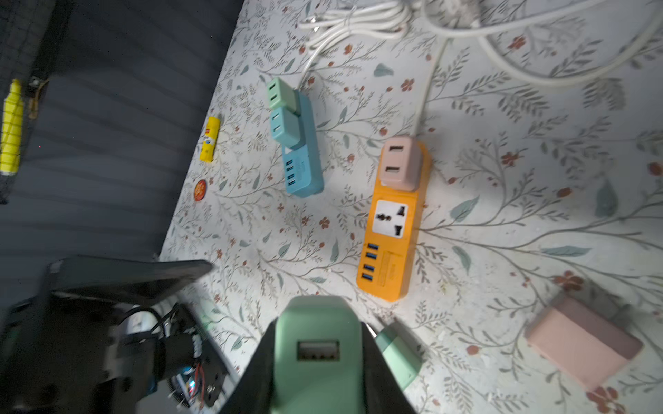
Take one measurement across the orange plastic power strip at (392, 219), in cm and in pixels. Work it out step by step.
Physical size ~ 5.3 cm
Edges: (369, 215), (419, 224)
Size in pixels = sqrt((419 - 369)**2 + (224 - 215)**2) = 51 px
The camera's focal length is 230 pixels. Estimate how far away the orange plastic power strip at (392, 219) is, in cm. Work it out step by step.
Depth = focal length * physical size / size in pixels = 230 * 5.3 / 51 = 23.9 cm
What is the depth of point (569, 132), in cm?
20.1
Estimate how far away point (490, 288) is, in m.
0.213
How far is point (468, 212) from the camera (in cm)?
23.4
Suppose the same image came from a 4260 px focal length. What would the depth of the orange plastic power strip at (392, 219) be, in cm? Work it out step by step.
Depth = focal length * physical size / size in pixels = 4260 * 5.3 / 51 = 442.7 cm
